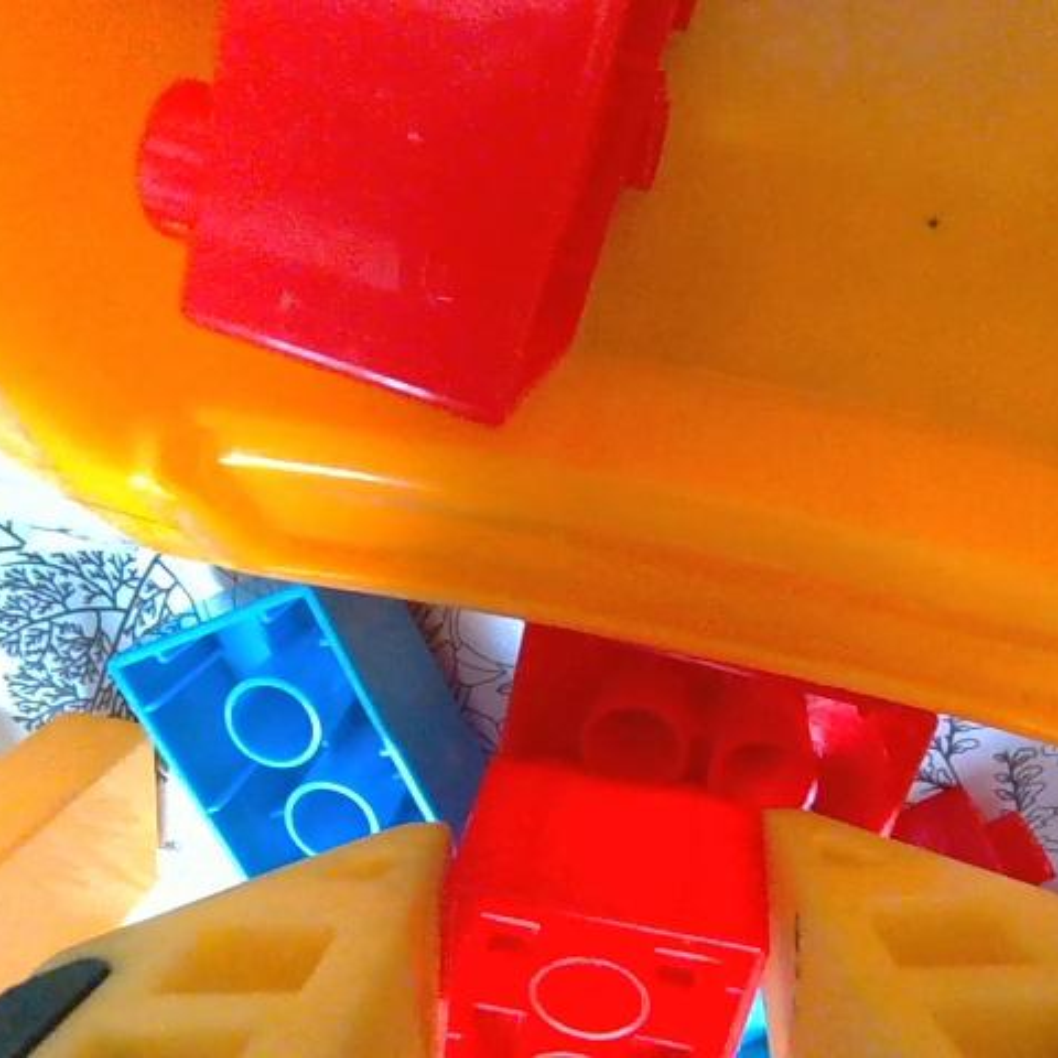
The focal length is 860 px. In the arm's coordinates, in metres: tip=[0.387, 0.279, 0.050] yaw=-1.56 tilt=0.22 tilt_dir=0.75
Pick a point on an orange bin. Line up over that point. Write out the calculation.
Orange bin: pixel (1032, 307)
Spot straight below the gripper: (601, 856)
Error right in the picture: about 0.048 m
Error up in the picture: about 0.056 m
Picture right, in the arm's axes = (cos(yaw), sin(yaw)) = (cos(-1.56), sin(-1.56)) = (0.011, -1.000)
Picture up, in the arm's axes = (-sin(yaw), cos(yaw)) = (1.000, 0.011)
Move = error right * picture right + error up * picture up = 0.048 * (0.011, -1.000) + 0.056 * (1.000, 0.011) = (0.057, -0.047) m
Goal = tip + move = (0.387, 0.279) + (0.057, -0.047) = (0.444, 0.232) m
Length of the move = sqrt(0.057^2 + (-0.047)^2) = 0.074 m
Lined up already (within 0.02 m)? 0.074 >= 0.02, so no
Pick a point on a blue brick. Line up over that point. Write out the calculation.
Blue brick: pixel (303, 715)
Spot straight below the gripper: (601, 856)
Error right in the picture: about -0.043 m
Error up in the picture: about 0.004 m
Picture right, in the arm's axes = (cos(yaw), sin(yaw)) = (cos(-1.56), sin(-1.56)) = (0.011, -1.000)
Picture up, in the arm's axes = (-sin(yaw), cos(yaw)) = (1.000, 0.011)
Move = error right * picture right + error up * picture up = -0.043 * (0.011, -1.000) + 0.004 * (1.000, 0.011) = (0.004, 0.043) m
Goal = tip + move = (0.387, 0.279) + (0.004, 0.043) = (0.391, 0.322) m
Length of the move = sqrt(0.004^2 + 0.043^2) = 0.043 m
Lined up already (within 0.02 m)? 0.043 >= 0.02, so no
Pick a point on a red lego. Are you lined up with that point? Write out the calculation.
Red lego: pixel (391, 186)
Spot straight below the gripper: (601, 856)
Error right in the picture: about -0.006 m
Error up in the picture: about 0.065 m
Picture right, in the arm's axes = (cos(yaw), sin(yaw)) = (cos(-1.56), sin(-1.56)) = (0.011, -1.000)
Picture up, in the arm's axes = (-sin(yaw), cos(yaw)) = (1.000, 0.011)
Move = error right * picture right + error up * picture up = -0.006 * (0.011, -1.000) + 0.065 * (1.000, 0.011) = (0.065, 0.007) m
Goal = tip + move = (0.387, 0.279) + (0.065, 0.007) = (0.452, 0.286) m
Length of the move = sqrt(0.065^2 + 0.007^2) = 0.065 m
Lined up (within 0.02 m)? 0.065 >= 0.02, so no
